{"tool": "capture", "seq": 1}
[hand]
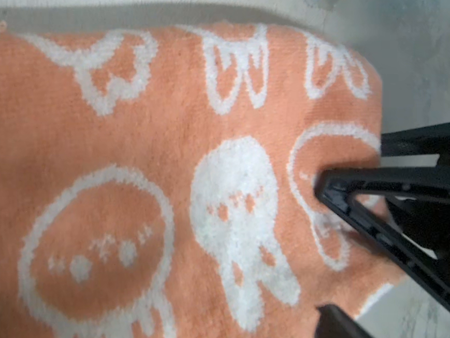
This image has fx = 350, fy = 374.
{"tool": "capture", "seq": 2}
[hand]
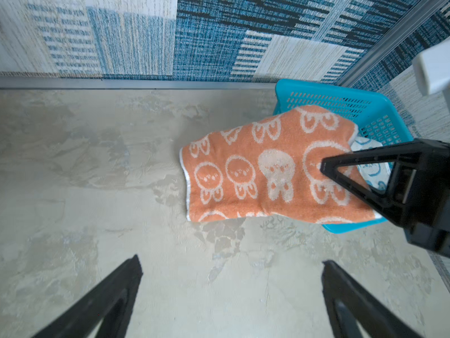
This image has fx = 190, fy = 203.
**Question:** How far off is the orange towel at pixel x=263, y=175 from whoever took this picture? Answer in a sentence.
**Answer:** The distance between the lens and the orange towel at pixel x=263, y=175 is 25.0 centimetres.

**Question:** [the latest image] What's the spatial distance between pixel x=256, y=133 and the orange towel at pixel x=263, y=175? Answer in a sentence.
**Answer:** Taking depth into account, pixel x=256, y=133 and the orange towel at pixel x=263, y=175 are 5.2 centimetres apart.

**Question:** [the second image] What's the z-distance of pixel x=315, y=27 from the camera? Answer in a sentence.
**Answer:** By my estimate, pixel x=315, y=27 is 41.3 centimetres from the camera.

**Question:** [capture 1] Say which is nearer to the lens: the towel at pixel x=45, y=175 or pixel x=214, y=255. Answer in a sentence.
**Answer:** In the depth comparison of the towel at pixel x=45, y=175 and pixel x=214, y=255, the closer one is the towel at pixel x=45, y=175.

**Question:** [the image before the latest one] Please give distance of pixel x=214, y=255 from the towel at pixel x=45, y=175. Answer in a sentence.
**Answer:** Measured point to point, pixel x=214, y=255 and the towel at pixel x=45, y=175 are 6.9 centimetres apart.

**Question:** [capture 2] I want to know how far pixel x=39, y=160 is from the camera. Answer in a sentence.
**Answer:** The distance between the lens and pixel x=39, y=160 is 27.6 centimetres.

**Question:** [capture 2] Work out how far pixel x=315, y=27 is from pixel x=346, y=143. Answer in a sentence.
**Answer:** Taking depth into account, pixel x=315, y=27 and pixel x=346, y=143 are 35.9 centimetres apart.

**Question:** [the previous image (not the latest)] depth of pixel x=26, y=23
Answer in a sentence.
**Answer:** From the lens, pixel x=26, y=23 is about 9.3 centimetres away.

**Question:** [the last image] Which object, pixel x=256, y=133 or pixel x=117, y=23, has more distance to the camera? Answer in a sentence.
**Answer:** Between pixel x=256, y=133 and pixel x=117, y=23, the object deeper in the scene is pixel x=117, y=23.

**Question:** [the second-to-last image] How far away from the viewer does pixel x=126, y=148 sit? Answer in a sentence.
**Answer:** The range from the camera to pixel x=126, y=148 is 10.5 centimetres.

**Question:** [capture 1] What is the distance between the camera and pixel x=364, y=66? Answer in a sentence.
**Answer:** The camera is separated from pixel x=364, y=66 by 18.6 centimetres.

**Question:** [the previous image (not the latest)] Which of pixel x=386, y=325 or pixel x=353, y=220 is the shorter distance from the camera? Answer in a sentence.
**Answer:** Looking at pixel x=386, y=325 and pixel x=353, y=220, what sits nearer the lens is pixel x=353, y=220.

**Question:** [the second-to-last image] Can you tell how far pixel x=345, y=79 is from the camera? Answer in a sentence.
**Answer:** The photo places pixel x=345, y=79 at a depth of 17.8 centimetres.

